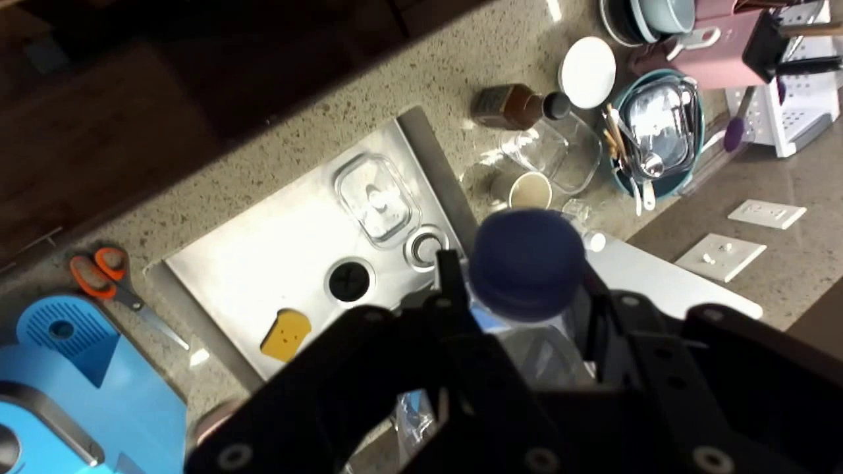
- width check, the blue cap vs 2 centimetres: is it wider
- Yes
